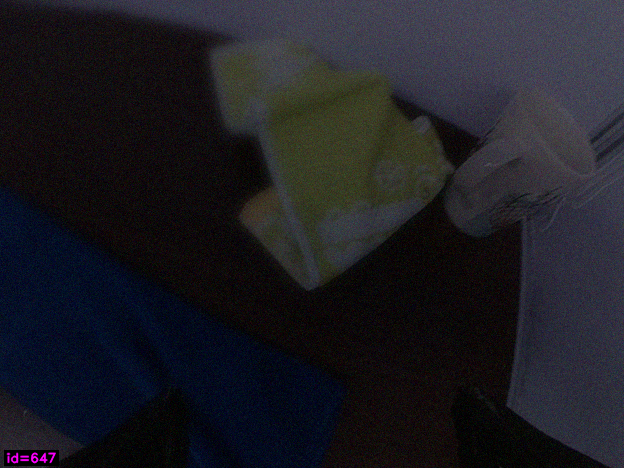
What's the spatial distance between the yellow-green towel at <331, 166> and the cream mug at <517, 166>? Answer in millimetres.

146 mm

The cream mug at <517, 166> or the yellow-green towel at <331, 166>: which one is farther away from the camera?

The yellow-green towel

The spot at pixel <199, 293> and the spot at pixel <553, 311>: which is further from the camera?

The spot at pixel <553, 311>

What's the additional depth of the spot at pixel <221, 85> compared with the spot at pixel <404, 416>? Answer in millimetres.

89 mm

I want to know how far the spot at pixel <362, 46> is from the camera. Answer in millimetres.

331 mm

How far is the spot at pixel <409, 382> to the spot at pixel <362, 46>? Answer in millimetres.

343 mm

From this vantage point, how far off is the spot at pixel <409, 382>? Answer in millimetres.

241 mm

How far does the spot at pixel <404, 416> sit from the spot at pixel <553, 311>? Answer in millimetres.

232 mm

